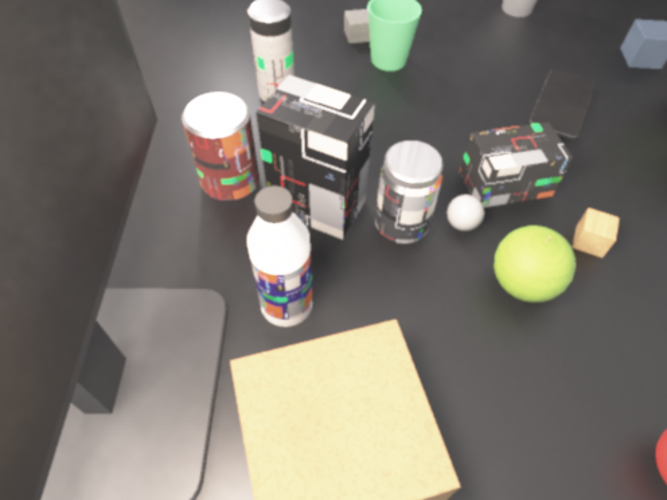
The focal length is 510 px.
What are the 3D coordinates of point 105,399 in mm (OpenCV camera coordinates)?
(-203, 134, 463)

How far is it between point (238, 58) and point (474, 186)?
0.431m

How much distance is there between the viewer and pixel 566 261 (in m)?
0.511

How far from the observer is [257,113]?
0.511 metres

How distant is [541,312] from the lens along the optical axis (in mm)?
554

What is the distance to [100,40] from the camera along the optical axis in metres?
0.424

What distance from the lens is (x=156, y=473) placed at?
44.7 cm

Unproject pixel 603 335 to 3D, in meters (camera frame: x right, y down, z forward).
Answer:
(0.291, 0.092, 0.539)

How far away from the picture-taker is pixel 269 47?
2.201ft

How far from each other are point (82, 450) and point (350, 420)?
0.242m

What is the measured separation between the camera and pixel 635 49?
2.635 ft

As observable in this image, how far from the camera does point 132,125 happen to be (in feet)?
1.617

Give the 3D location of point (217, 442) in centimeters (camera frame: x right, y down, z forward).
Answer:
(-10.7, 17.8, 47.2)

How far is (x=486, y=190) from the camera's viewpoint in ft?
2.011

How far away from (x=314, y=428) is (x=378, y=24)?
22.72 inches
